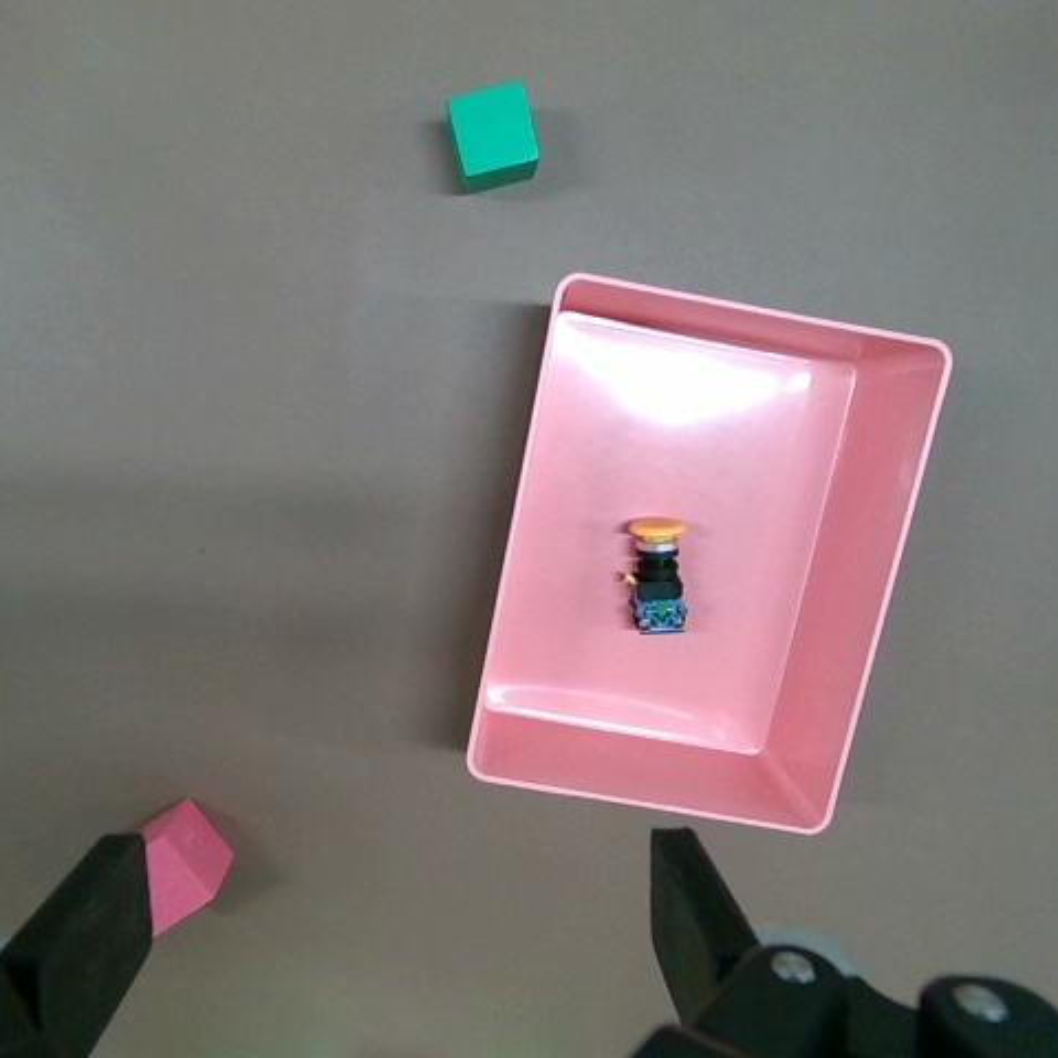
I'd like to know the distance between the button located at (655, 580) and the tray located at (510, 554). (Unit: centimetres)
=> 10.9 centimetres
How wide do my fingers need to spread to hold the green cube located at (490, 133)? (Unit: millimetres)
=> 52 millimetres
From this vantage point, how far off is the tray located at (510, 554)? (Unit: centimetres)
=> 57.5 centimetres
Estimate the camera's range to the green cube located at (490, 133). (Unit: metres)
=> 0.541 metres
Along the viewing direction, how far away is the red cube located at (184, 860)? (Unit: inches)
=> 23.7 inches
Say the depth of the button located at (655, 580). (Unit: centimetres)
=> 60.0 centimetres
